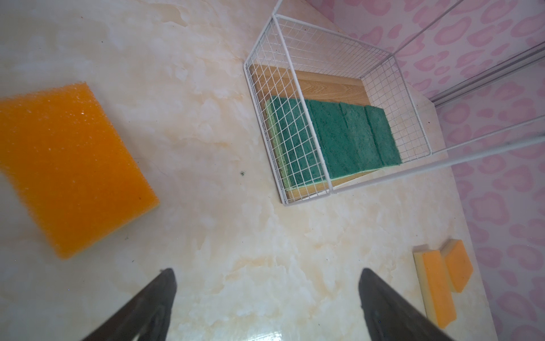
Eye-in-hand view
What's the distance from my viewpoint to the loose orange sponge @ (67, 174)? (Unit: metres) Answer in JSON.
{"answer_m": 0.143}
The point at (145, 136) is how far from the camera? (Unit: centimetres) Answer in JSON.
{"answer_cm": 19.2}
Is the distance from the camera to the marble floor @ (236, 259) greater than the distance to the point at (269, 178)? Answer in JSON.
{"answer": false}
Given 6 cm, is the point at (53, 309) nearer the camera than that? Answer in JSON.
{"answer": false}
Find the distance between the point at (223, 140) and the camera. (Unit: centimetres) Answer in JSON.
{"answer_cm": 23.4}
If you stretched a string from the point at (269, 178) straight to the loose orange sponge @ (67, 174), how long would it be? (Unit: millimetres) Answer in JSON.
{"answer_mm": 189}
